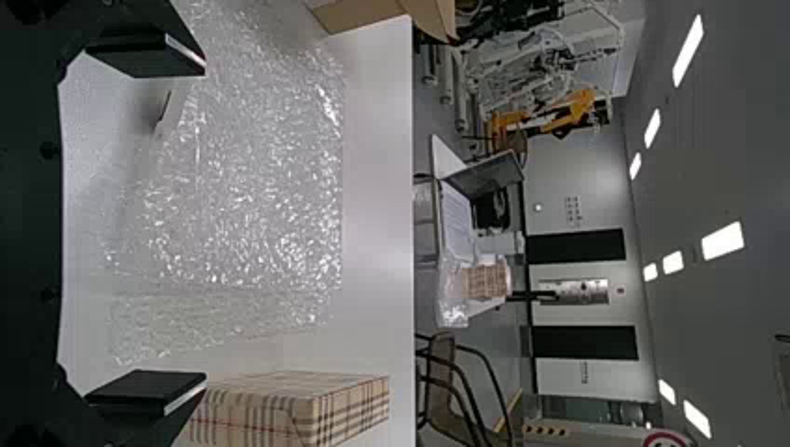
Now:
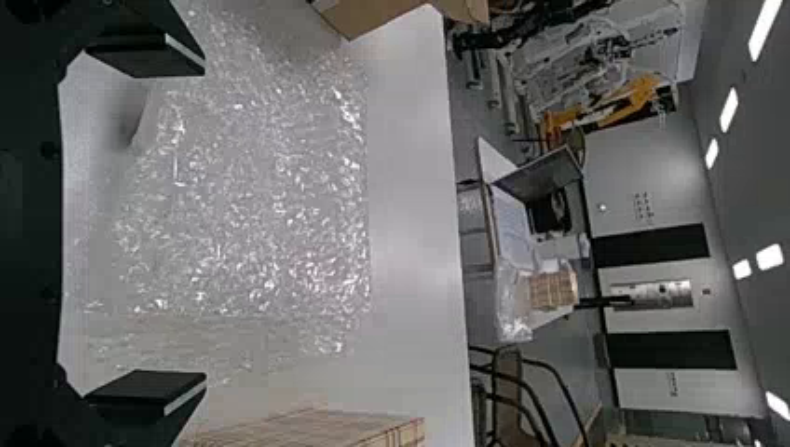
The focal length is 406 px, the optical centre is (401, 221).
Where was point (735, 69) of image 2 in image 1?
[660, 92]
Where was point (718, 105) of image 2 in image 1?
[644, 122]
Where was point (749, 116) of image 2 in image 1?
[669, 137]
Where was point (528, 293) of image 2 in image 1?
[466, 283]
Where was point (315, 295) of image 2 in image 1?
[296, 272]
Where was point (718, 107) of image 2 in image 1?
[643, 124]
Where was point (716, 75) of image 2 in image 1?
[644, 94]
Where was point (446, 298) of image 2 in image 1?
[399, 283]
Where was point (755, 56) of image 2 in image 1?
[677, 83]
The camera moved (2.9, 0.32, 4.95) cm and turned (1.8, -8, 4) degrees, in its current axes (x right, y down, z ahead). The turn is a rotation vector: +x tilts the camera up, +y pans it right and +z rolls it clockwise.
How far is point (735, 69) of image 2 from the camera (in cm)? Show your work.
In image 1: (660, 92)
Lens distortion: small
With the camera's turn undone = (660, 92) rotated by (-1.8, 8, -4) degrees = (734, 72)
Shift in y = 72 - 69 = 3 px, too small to triangulate
Estimated depth ≈ 572.2 cm
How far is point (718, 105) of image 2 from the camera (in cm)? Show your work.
In image 1: (644, 122)
Lens distortion: small
With the camera's turn undone = (644, 122) rotated by (-1.8, 8, -4) degrees = (718, 106)
Shift in y = 106 - 105 = 1 px, too small to triangulate
Estimated depth ≈ 687.3 cm
